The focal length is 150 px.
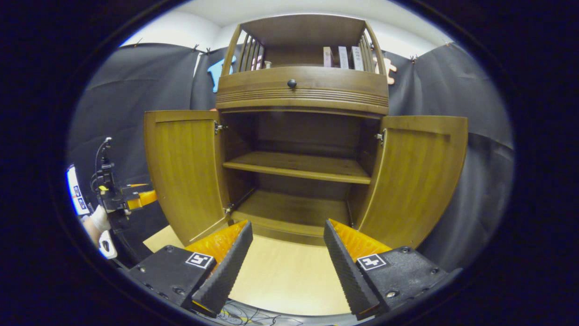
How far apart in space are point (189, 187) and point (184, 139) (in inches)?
6.83

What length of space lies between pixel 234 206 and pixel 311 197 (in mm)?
465

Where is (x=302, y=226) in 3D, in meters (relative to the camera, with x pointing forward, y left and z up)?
(0.599, -0.056, -0.315)

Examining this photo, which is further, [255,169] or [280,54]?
[280,54]

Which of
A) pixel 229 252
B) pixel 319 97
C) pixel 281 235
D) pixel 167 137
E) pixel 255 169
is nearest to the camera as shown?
pixel 229 252

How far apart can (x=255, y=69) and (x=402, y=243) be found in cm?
102.7

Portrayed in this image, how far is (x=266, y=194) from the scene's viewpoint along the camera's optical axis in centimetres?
90.1

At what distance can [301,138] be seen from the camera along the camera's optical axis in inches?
33.05

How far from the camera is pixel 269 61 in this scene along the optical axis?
0.736m

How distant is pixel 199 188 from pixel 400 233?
0.595 m

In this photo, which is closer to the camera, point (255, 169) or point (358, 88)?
point (358, 88)

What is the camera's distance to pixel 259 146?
0.905 meters

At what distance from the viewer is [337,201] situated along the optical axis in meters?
0.836

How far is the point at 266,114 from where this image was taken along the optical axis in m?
0.842

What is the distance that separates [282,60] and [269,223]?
1.026 metres

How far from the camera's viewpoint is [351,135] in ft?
2.506

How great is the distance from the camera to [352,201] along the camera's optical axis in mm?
668

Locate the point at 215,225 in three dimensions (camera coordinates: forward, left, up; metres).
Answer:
(0.526, 0.314, -0.299)

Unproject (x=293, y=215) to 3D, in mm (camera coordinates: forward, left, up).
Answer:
(689, -18, -289)

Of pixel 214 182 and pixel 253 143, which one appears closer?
pixel 214 182

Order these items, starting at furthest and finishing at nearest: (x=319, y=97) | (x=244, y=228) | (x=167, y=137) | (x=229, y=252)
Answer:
(x=319, y=97) → (x=167, y=137) → (x=244, y=228) → (x=229, y=252)

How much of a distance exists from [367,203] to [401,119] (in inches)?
12.54

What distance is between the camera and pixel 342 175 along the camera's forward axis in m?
0.490
